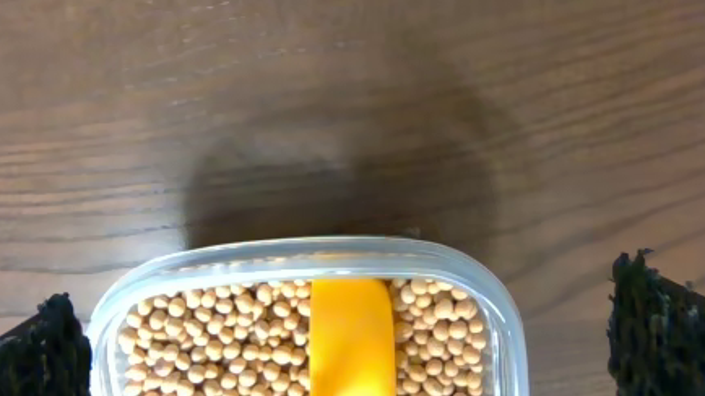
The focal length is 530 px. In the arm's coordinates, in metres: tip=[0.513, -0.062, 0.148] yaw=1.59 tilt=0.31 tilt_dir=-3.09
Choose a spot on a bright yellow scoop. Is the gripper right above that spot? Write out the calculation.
Bright yellow scoop: pixel (353, 322)
Where the gripper would land: (333, 176)
Gap right in the picture ≈ 0.007 m
Gap up in the picture ≈ -0.040 m
Picture right, in the arm's axes = (cos(yaw), sin(yaw)) = (cos(1.59), sin(1.59)) = (-0.019, 1.000)
Picture up, in the arm's axes = (-sin(yaw), cos(yaw)) = (-1.000, -0.019)
Move = gap right * picture right + gap up * picture up = 0.007 * (-0.019, 1.000) + (-0.040) * (-1.000, -0.019) = (0.040, 0.008) m
Goal = tip + move = (0.513, -0.062) + (0.040, 0.008) = (0.553, -0.054) m
Length of the move = sqrt(0.040^2 + 0.008^2) = 0.041 m
Lined up (within 0.02 m)? 0.041 >= 0.02, so no
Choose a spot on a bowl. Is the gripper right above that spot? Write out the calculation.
Bowl: pixel (327, 257)
Where the gripper would land: (333, 176)
Gap right in the picture ≈ -0.002 m
Gap up in the picture ≈ -0.016 m
Picture right, in the arm's axes = (cos(yaw), sin(yaw)) = (cos(1.59), sin(1.59)) = (-0.019, 1.000)
Picture up, in the arm's axes = (-sin(yaw), cos(yaw)) = (-1.000, -0.019)
Move = gap right * picture right + gap up * picture up = -0.002 * (-0.019, 1.000) + (-0.016) * (-1.000, -0.019) = (0.016, -0.002) m
Goal = tip + move = (0.513, -0.062) + (0.016, -0.002) = (0.529, -0.064) m
Length of the move = sqrt(0.016^2 + (-0.002)^2) = 0.016 m
Lined up (within 0.02 m)? 0.016 < 0.02, so yes
